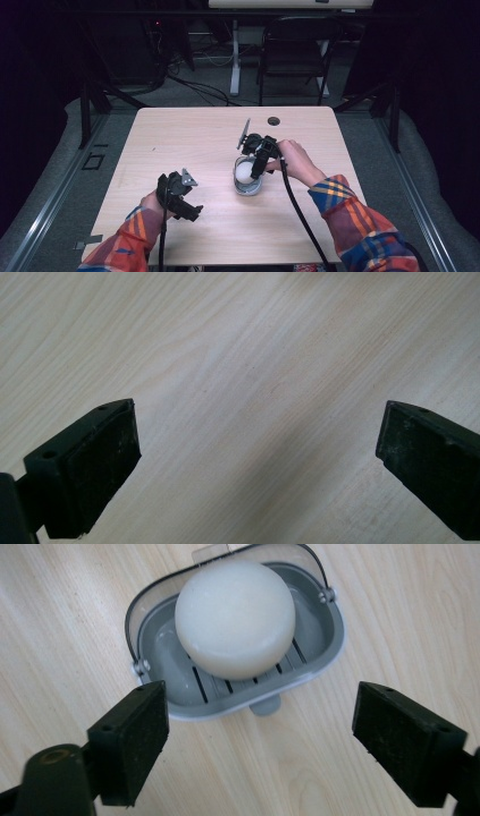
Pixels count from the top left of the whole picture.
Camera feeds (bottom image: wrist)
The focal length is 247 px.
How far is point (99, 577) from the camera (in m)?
0.18
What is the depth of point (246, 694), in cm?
16.5
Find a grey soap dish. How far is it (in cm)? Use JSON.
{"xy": [325, 649], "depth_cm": 16.8}
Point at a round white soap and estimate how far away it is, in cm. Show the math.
Location: (235, 617)
Opposite edges: (175, 620), (295, 620)
Apparent size = 295 − 175 = 120 px
Physical size ≈ 7.2 cm
Depth = focal length × physical size ÷ apparent size = 247 × 7.2 ÷ 120 = 14.8 cm
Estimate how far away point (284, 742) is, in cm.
21.2
